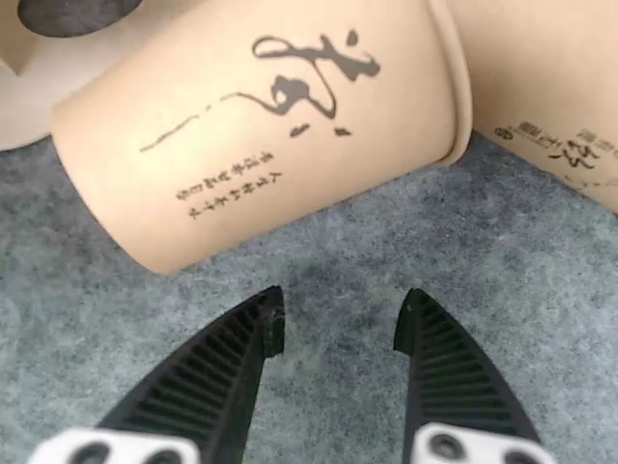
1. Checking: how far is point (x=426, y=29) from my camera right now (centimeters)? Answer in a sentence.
The range from the camera to point (x=426, y=29) is 8.8 cm.
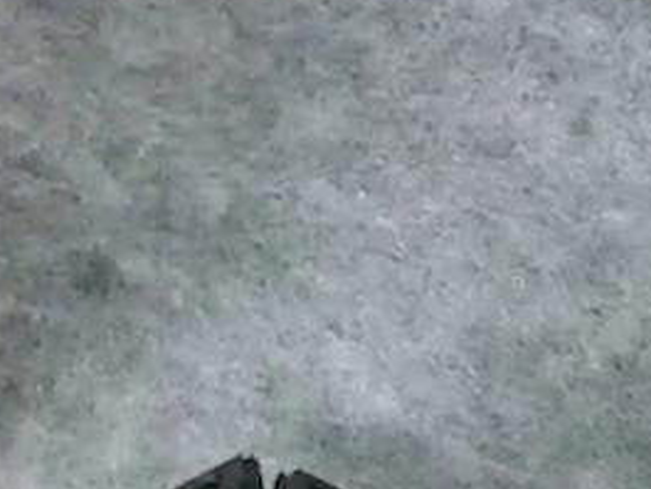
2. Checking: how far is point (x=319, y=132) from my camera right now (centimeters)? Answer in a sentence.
The range from the camera to point (x=319, y=132) is 20.1 cm.
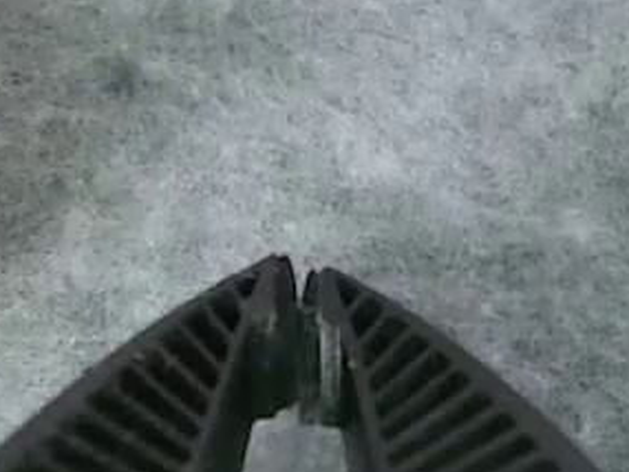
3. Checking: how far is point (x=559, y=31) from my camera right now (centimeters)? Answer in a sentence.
The range from the camera to point (x=559, y=31) is 19.3 cm.
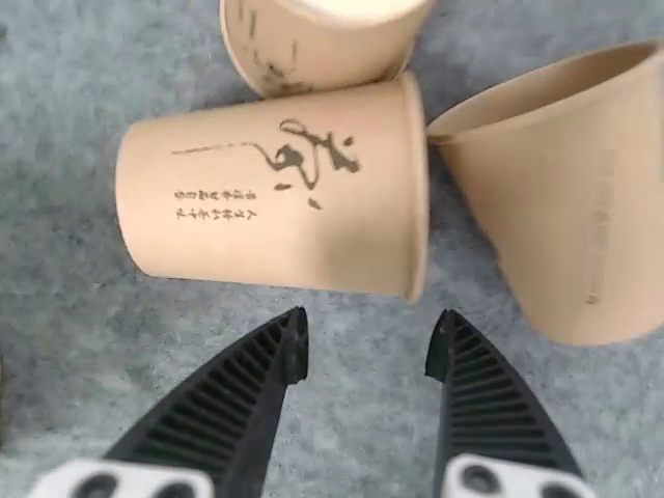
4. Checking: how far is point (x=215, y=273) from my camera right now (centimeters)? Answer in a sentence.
The range from the camera to point (x=215, y=273) is 14.1 cm.
